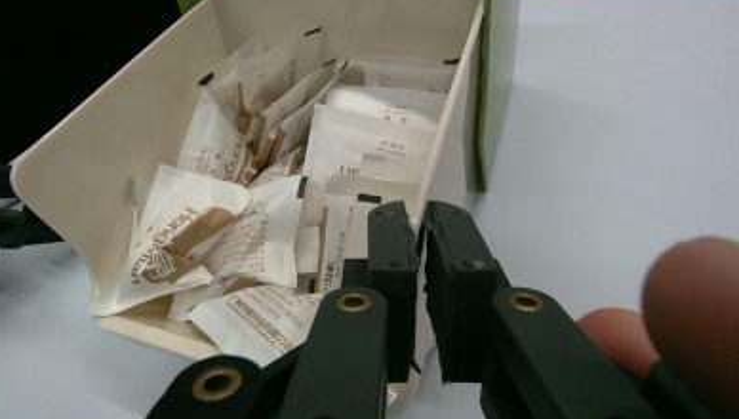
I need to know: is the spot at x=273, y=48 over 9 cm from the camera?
Yes
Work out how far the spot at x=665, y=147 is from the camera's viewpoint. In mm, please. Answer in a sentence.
The camera is separated from the spot at x=665, y=147 by 237 mm.
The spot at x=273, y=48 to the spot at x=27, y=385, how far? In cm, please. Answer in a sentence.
A string stretched from the spot at x=273, y=48 to the spot at x=27, y=385 would measure 20.8 cm.
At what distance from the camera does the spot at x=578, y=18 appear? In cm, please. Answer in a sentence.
The distance between the lens and the spot at x=578, y=18 is 34.8 cm.
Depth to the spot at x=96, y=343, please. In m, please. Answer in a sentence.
The camera sees the spot at x=96, y=343 at a depth of 0.221 m.
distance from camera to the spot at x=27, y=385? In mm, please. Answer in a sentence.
The spot at x=27, y=385 lies at roughly 212 mm from the camera.
